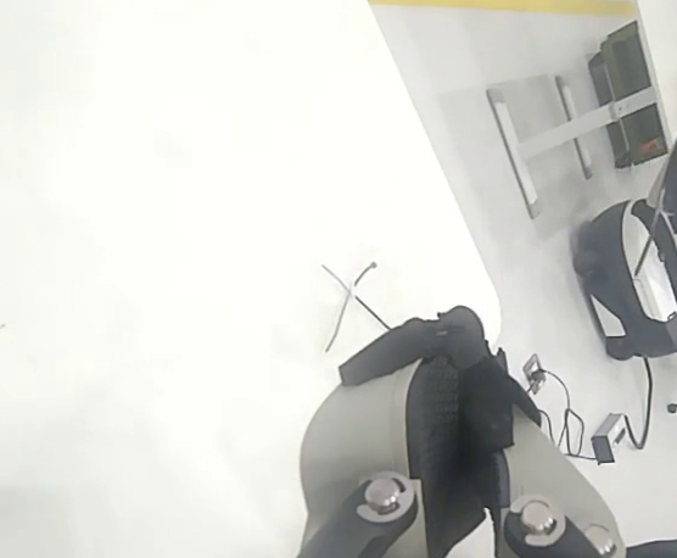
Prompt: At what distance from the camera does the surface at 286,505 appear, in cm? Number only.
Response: 39.4

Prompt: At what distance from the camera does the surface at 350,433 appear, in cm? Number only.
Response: 10.5

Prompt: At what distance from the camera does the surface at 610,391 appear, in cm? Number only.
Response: 223.7

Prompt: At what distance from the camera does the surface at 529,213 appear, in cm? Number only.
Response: 211.2

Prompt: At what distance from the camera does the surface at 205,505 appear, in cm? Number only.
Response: 36.1

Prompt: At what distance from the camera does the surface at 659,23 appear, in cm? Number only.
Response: 175.7

